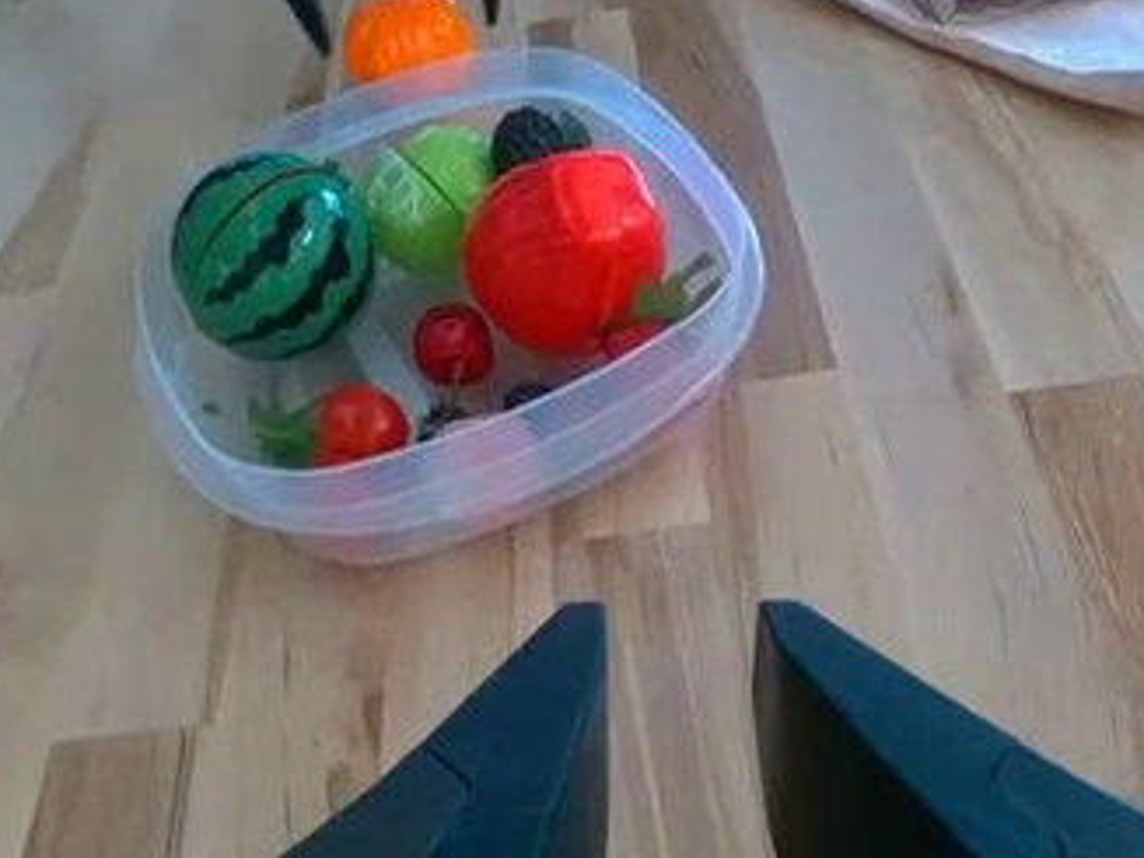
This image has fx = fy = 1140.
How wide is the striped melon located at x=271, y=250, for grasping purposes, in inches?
2.2 inches
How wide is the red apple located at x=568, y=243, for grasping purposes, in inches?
2.2 inches
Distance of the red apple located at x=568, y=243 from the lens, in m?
0.300 meters
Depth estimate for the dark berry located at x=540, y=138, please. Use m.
0.330 meters
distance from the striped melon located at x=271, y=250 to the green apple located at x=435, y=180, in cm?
5.5 centimeters
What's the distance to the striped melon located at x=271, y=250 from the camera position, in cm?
30.4 centimeters
